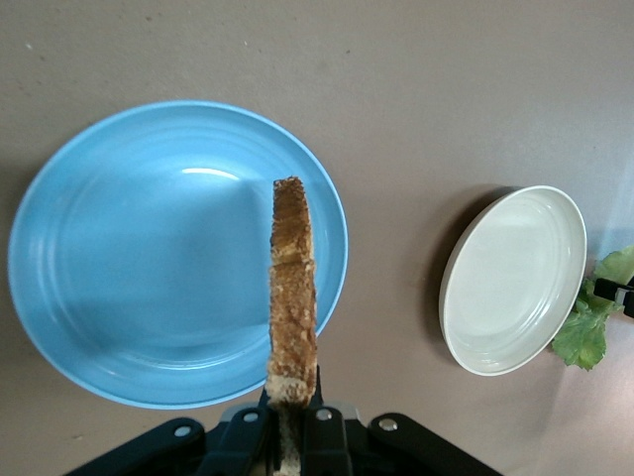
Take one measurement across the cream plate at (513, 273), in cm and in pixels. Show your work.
Actual size ~ 19.5 cm
Opposite edges: (467, 369), (557, 189)
Apparent size = sqrt((557 - 467)**2 + (369 - 189)**2) = 201 px
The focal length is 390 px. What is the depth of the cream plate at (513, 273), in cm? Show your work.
Depth = focal length * actual size / apparent size = 390 * 19.5 / 201 = 37.8 cm
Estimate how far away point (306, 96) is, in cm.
26.8
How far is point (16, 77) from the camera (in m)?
0.201
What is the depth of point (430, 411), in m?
0.410
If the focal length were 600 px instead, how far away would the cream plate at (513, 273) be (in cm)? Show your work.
Depth = focal length * actual size / apparent size = 600 * 19.5 / 201 = 58.2 cm
